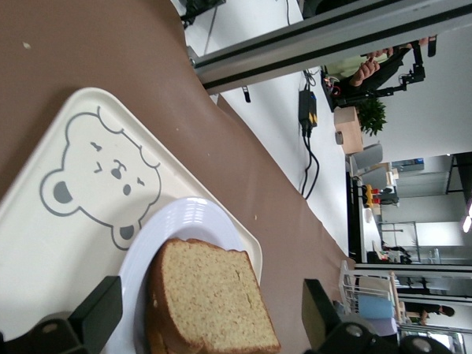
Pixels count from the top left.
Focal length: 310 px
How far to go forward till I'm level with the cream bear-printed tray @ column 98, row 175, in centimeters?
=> 10.1 cm along the approach axis.
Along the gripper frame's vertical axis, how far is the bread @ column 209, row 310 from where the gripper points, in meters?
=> The up/down offset of the bread @ column 209, row 310 from the tool axis, in gripper coordinates, is 0.064 m down.
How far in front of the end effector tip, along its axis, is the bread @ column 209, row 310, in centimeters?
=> Approx. 10.3 cm.
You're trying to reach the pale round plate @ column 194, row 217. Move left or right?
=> My answer: left.
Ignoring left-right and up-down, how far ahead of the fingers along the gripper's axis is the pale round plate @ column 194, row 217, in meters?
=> About 0.161 m.
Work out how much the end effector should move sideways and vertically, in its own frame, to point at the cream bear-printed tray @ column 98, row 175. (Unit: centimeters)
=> Move the gripper 10.5 cm left and 5.7 cm up.
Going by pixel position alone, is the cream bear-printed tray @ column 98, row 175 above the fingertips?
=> Yes.
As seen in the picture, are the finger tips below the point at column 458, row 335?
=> No.
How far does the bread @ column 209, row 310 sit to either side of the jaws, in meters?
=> 0.010 m left or so.
